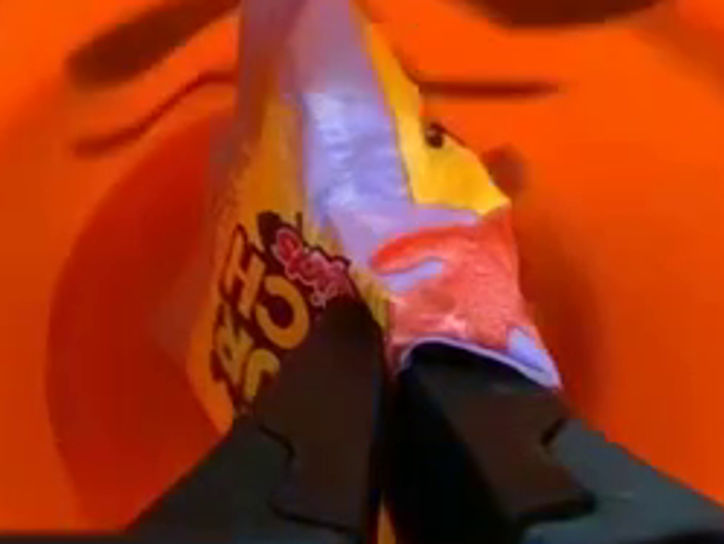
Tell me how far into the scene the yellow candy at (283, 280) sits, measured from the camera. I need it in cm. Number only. 11.4
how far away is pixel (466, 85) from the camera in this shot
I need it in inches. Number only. 6.9
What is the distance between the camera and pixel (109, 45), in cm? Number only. 11.9
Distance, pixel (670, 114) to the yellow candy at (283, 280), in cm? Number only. 7.7
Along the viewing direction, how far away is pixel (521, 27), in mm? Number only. 152
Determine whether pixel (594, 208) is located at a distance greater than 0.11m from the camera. yes
